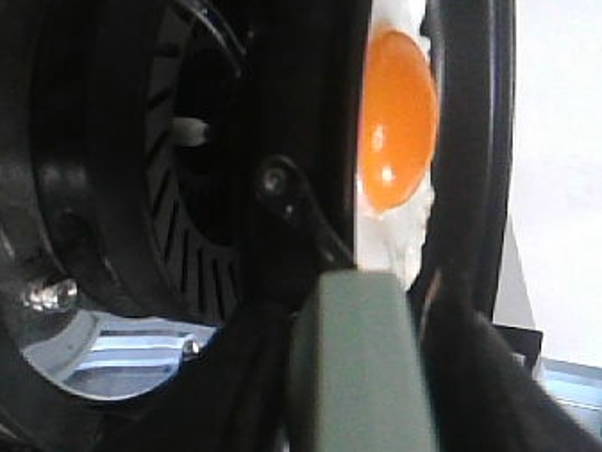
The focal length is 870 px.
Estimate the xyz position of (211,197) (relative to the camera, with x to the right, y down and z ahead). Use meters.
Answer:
(-0.022, -0.007, 0.222)

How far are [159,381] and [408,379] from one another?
173mm

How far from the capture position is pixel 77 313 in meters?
0.215

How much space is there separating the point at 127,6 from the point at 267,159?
55 mm

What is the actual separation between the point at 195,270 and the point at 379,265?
0.161 feet

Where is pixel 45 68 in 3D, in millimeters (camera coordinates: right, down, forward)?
(-53, -33, 186)

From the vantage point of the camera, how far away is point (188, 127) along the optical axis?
0.206 meters

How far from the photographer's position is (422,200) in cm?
25.9

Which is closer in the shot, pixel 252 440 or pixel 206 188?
pixel 252 440

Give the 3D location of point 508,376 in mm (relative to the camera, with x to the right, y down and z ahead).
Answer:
(22, 16, 92)

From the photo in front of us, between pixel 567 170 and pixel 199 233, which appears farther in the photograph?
pixel 567 170

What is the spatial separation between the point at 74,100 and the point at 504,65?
14.3 cm

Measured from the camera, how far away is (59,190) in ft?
0.630

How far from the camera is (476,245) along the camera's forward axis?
0.934 feet

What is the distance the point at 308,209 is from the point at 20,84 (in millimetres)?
72

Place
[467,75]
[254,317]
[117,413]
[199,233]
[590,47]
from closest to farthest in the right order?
[254,317], [199,233], [117,413], [467,75], [590,47]

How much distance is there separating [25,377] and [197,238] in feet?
0.159

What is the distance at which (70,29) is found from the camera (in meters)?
0.186

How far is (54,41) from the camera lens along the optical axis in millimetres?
186

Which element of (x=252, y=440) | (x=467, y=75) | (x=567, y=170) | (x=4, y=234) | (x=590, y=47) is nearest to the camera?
(x=252, y=440)

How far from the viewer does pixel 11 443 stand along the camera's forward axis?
0.695 feet

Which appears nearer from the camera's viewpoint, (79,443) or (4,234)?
(4,234)

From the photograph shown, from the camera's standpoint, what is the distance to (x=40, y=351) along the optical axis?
0.208 m
